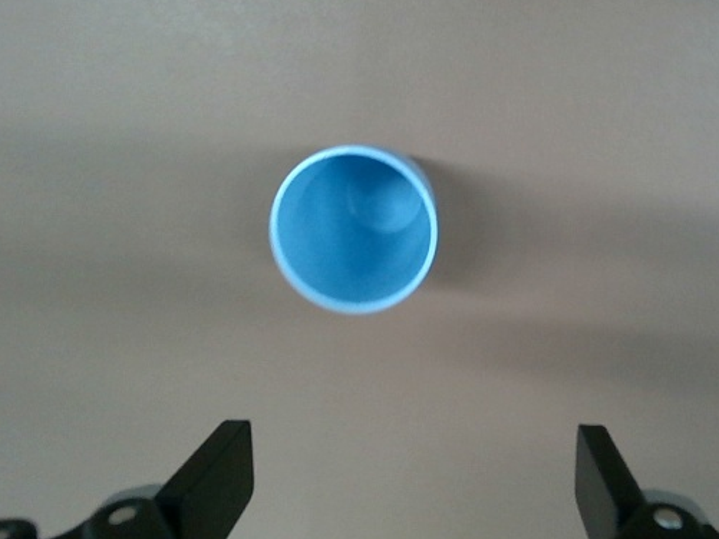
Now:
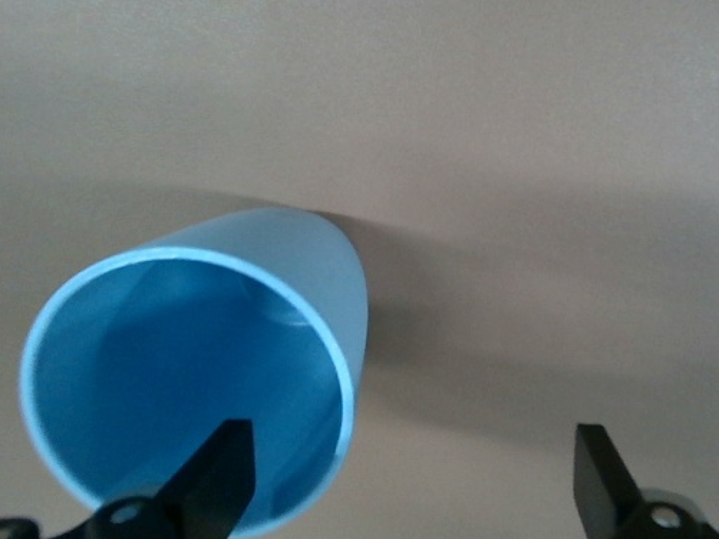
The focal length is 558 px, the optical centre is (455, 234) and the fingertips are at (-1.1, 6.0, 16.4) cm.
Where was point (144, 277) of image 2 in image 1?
[311, 185]
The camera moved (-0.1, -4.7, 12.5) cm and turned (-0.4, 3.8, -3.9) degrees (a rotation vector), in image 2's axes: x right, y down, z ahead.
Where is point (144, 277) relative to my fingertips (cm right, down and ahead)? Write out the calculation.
In image 1: (311, 185)
Lens distortion: small
With the camera's turn undone = (311, 185) rotated by (0.4, -3.8, 3.9) degrees = (275, 169)
Disparity in x = 275 − 144 = 131 px
Pixels from centre = 275 − 455 = -180 px
Depth = (focal length × move right − pixels from centre × move ahead) ÷ disparity = (558 × (-0.1) − (-180) × 12.5) ÷ 131 = (-55.8 − (-2250)) ÷ 131 = 2194.2 ÷ 131 = 16.7 cm
Right of the camera = (x − centre x) × depth ÷ focal length = (144 − 455) × 16.7 ÷ 558 = -9.3 cm
Down from the camera = (y − centre y) × depth ÷ focal length = (277 − 234) × 16.7 ÷ 558 = 1.3 cm
Offset = (right, down, depth) − fingertips = (-9.3, 1.3, 16.7) − (-1.1, 6.0, 16.4) = (-8.2, -4.7, 0.3) cm
Between the fingers? no
